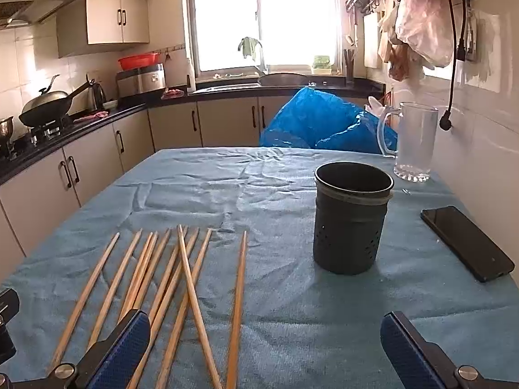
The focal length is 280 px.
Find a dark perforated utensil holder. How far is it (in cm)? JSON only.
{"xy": [351, 218], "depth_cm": 25.3}
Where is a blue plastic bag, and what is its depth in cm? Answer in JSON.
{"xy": [325, 122], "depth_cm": 86.0}
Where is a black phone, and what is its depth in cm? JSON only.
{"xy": [467, 242], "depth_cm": 31.1}
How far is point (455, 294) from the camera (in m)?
0.251
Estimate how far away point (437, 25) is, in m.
0.489
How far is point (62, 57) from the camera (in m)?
1.209
